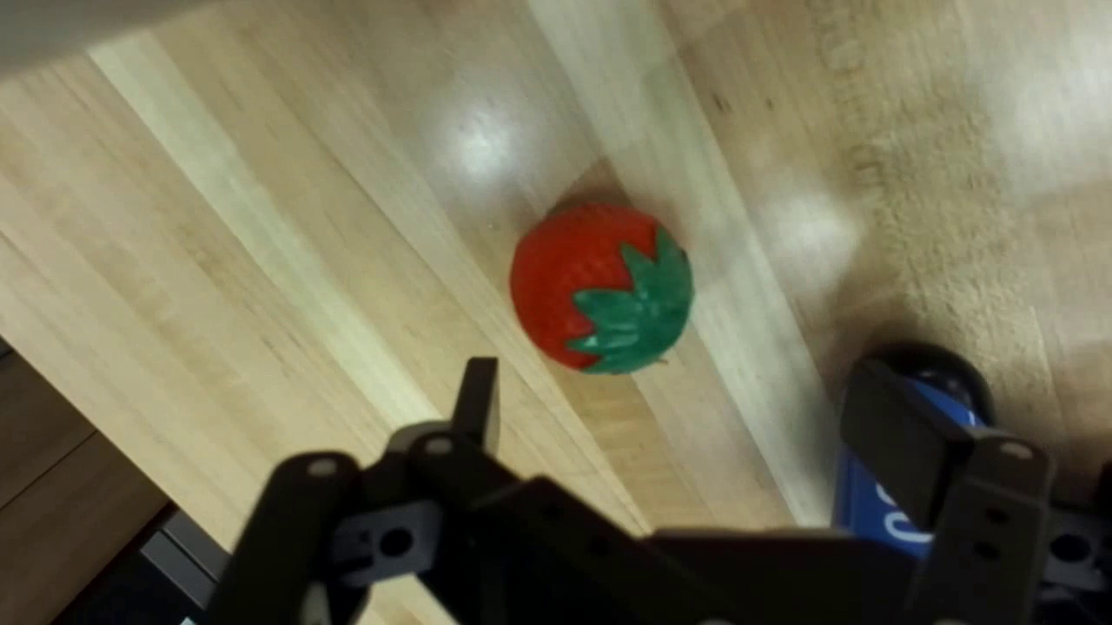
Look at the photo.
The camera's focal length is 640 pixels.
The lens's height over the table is 16 cm.
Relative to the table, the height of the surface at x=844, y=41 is 0 cm.
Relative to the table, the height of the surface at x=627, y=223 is 2 cm.
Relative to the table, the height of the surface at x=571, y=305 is 3 cm.
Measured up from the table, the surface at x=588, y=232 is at 2 cm.
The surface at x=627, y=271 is 3 cm above the table.
